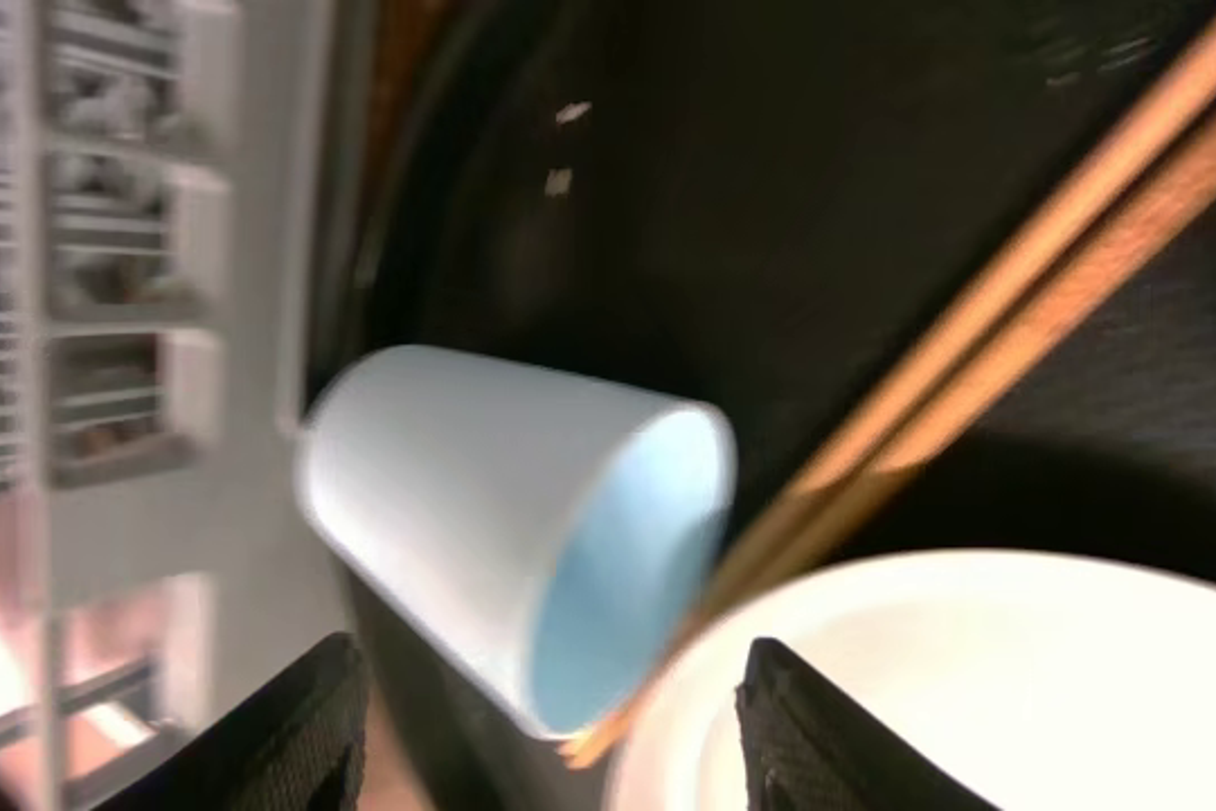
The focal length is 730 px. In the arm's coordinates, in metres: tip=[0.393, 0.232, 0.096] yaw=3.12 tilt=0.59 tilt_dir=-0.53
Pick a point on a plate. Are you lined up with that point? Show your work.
Plate: at (1068, 674)
Spot straight below the gripper: (758, 492)
Gap right in the image ≈ 0.067 m
Gap up in the image ≈ -0.030 m
Image right, in the arm's axes = (cos(yaw), sin(yaw)) = (cos(3.12), sin(3.12)) = (-1.000, 0.022)
Image up, in the arm's axes = (-sin(yaw), cos(yaw)) = (-0.022, -1.000)
Move = gap right × image right + gap up × image up = 0.067 × (-1.000, 0.022) + (-0.030) × (-0.022, -1.000) = (-0.066, 0.031) m
Target = tip + move = (0.393, 0.232) + (-0.066, 0.031) = (0.327, 0.263) m
Distance to move = √((-0.066)² + 0.031²) = 0.073 m
Lined up (within 0.02 m)? 0.073 ≥ 0.02, so no
